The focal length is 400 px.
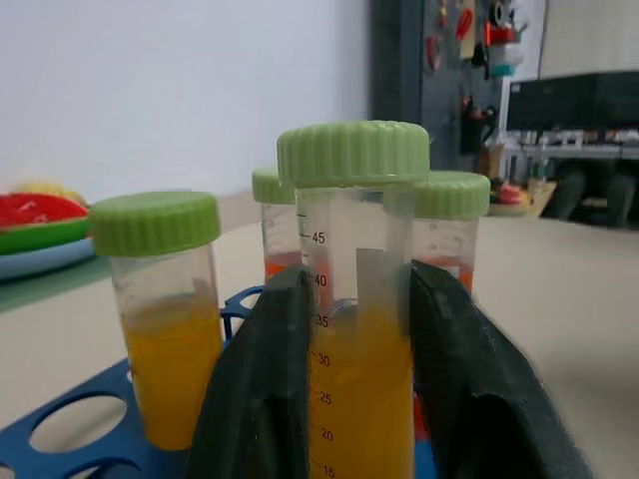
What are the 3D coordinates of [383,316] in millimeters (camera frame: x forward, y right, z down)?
(88, 14, 17)

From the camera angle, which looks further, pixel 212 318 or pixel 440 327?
pixel 212 318

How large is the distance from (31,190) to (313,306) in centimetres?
52.7

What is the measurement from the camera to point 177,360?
123mm

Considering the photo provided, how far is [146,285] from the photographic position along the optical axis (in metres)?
0.12

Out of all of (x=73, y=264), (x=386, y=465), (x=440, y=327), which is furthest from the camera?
(x=73, y=264)

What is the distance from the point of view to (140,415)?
0.14 meters

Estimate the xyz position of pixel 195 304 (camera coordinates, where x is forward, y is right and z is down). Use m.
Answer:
(0.123, -0.039, 0.020)

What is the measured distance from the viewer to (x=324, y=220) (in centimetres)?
8.6

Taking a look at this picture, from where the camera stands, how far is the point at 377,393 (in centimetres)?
9.2

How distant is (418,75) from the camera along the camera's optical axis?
1.08m

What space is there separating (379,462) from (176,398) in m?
0.07

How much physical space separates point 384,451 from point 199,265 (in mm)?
74

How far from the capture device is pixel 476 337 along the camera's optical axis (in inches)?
2.66

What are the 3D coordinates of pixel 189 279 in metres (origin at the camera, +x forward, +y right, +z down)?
(0.120, -0.040, 0.012)

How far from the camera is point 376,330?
8.8cm

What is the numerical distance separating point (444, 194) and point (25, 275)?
17.82 inches

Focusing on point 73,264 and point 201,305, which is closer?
point 201,305

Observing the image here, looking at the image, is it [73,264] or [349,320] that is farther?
[73,264]

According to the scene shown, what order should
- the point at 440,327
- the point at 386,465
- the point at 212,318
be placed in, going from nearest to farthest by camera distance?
1. the point at 440,327
2. the point at 386,465
3. the point at 212,318

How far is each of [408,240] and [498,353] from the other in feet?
0.11

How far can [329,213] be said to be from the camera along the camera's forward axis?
0.278 ft

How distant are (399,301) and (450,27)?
1.33 metres
